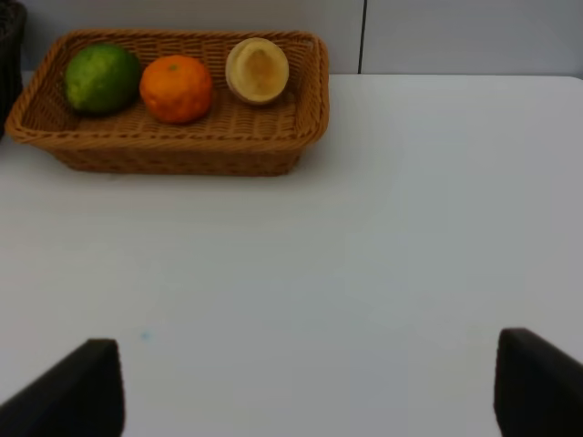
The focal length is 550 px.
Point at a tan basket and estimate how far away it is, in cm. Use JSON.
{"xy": [183, 147], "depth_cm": 53.4}
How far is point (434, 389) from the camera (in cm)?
42.3
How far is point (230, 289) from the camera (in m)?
0.49
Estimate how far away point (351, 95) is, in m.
0.70
